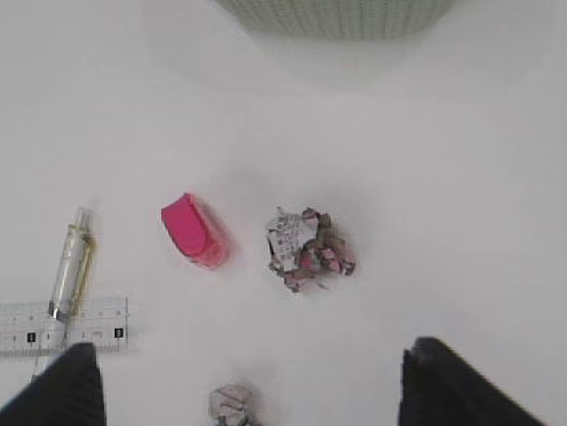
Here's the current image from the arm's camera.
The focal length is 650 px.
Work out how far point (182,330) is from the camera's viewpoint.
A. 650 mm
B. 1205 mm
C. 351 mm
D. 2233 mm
C
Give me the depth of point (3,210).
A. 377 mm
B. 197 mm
A
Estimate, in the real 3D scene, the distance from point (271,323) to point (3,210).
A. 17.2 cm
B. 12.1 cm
A
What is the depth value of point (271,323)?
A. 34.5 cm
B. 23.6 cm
A
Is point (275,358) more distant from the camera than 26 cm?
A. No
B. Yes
B
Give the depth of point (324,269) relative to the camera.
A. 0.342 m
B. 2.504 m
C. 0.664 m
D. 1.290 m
A
